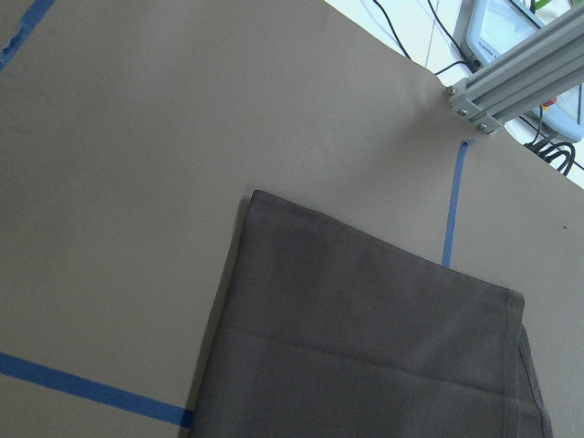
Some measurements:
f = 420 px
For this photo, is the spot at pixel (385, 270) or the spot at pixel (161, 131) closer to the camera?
The spot at pixel (161, 131) is closest.

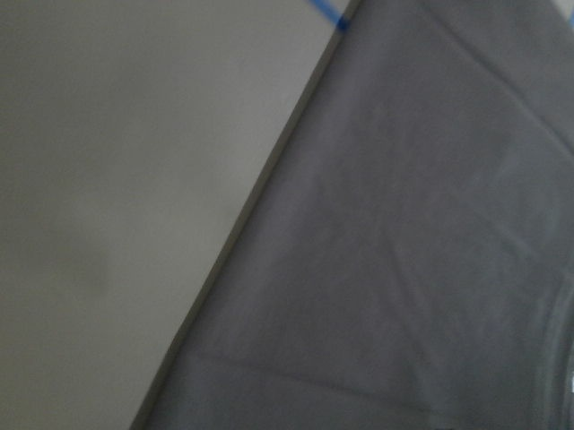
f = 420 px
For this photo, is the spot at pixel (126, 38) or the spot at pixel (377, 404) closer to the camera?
The spot at pixel (126, 38) is closest.

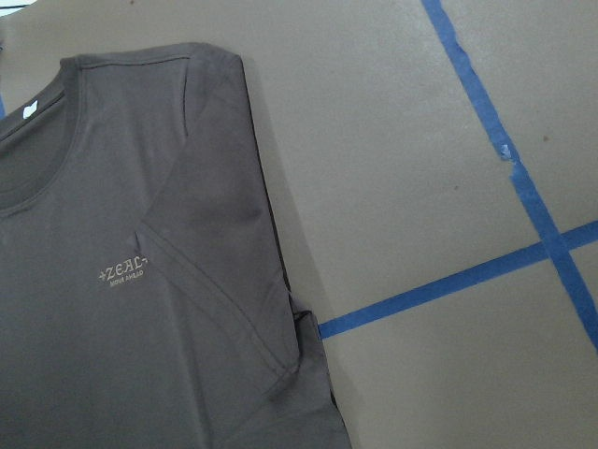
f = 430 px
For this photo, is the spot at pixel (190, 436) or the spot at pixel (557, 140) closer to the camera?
The spot at pixel (557, 140) is closest.

